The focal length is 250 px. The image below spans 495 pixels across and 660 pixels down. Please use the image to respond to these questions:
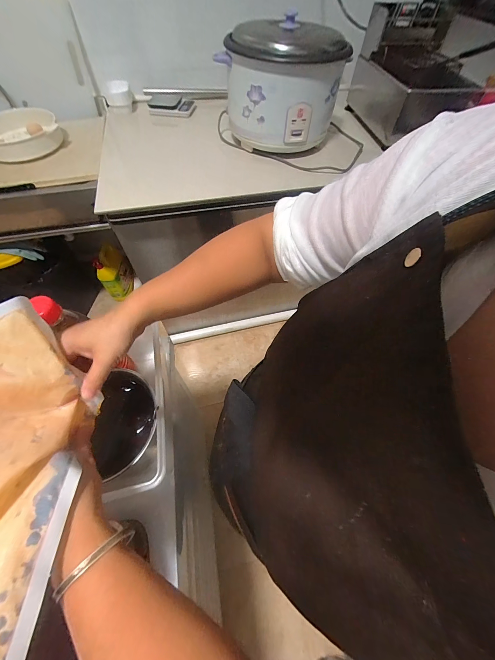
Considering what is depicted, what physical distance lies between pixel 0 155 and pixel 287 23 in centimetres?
100.4

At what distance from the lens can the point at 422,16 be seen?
88.3 cm

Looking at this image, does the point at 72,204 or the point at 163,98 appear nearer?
the point at 72,204

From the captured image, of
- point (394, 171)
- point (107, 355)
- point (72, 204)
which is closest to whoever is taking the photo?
point (394, 171)

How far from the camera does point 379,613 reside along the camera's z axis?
118 mm

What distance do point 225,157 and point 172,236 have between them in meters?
0.376

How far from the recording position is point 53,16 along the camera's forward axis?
0.826m

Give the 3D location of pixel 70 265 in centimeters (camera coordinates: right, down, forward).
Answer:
(-87.4, -31.7, 123.5)

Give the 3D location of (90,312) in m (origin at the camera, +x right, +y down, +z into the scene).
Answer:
(-0.881, -0.097, 1.403)

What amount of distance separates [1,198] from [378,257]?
1148 millimetres

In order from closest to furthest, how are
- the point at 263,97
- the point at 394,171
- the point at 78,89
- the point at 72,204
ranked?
1. the point at 394,171
2. the point at 263,97
3. the point at 72,204
4. the point at 78,89

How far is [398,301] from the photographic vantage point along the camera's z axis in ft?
0.508

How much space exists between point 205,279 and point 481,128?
244mm

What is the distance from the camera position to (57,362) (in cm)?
25.1

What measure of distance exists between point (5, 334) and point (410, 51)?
142.4 centimetres

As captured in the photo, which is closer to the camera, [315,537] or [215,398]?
[315,537]

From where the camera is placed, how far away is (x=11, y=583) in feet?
0.540

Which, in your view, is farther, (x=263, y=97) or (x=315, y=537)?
(x=263, y=97)

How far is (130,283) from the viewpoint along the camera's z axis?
56.83 inches

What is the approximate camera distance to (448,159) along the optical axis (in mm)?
157

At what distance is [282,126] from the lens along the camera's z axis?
76.9 cm

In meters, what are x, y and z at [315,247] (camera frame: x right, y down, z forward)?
(0.066, -0.081, 0.245)

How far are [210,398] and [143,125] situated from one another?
1.217 m
